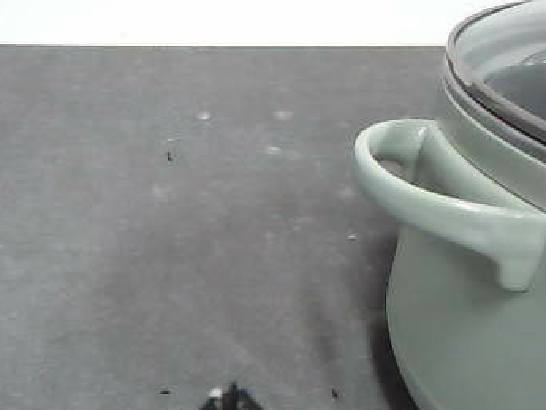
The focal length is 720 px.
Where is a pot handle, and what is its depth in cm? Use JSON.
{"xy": [497, 225], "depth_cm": 19.3}
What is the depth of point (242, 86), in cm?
63.4
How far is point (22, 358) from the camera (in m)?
0.321
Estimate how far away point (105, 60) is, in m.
0.681
